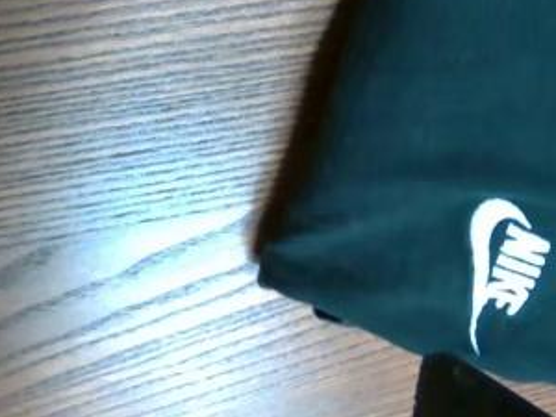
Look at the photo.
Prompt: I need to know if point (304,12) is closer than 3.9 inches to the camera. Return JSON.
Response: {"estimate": false}

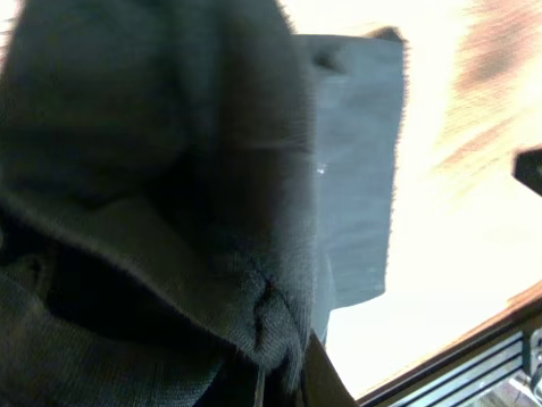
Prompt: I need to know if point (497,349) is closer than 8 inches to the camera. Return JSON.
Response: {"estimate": false}

